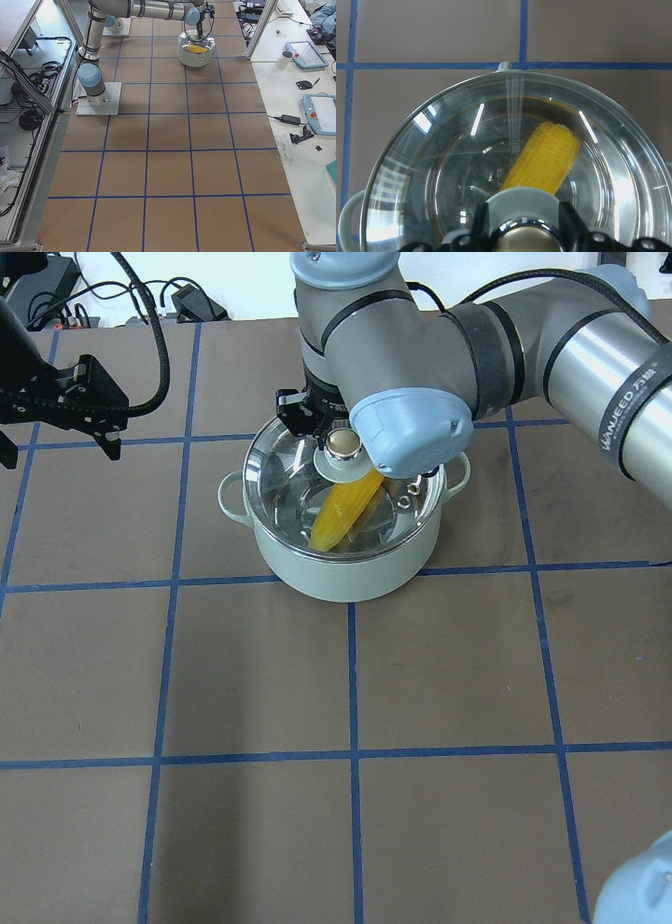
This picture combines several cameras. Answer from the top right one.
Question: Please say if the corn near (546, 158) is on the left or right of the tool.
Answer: right

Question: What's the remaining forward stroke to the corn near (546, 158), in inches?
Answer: 2.8

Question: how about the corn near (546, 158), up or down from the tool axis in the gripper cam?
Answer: up

